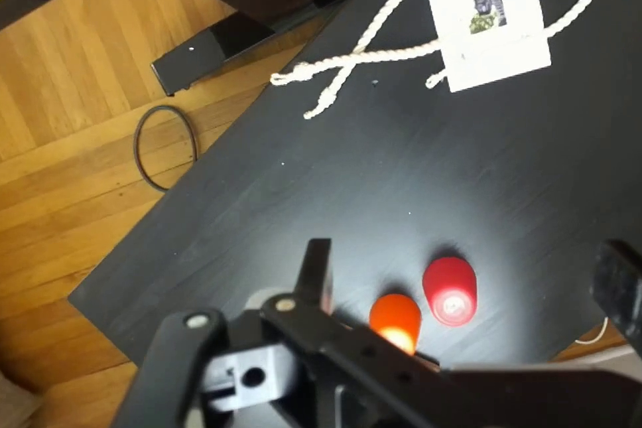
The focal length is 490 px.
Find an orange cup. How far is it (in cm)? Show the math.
Position in the image: (394, 312)
Edge pixels: (373, 303), (419, 332)
Apparent size = sqrt((419 - 373)^2 + (332 - 303)^2) = 54 px
Actual size ≈ 7.5 cm
Depth = focal length * actual size / apparent size = 490 * 7.5 / 54 = 68.1 cm
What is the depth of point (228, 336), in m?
0.110
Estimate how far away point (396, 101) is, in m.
0.641
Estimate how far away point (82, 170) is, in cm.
119.4
